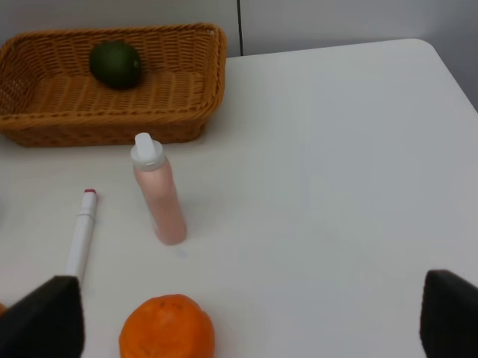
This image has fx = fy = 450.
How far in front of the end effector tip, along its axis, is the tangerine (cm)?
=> 17.2 cm.
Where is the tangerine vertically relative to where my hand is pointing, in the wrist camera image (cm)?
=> Down by 15.6 cm.
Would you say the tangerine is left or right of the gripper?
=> Left.
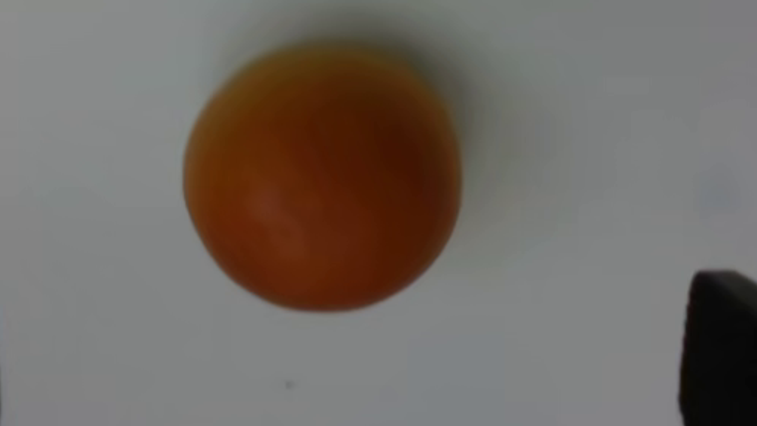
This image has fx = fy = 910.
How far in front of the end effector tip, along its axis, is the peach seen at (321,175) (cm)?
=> 6.8 cm.
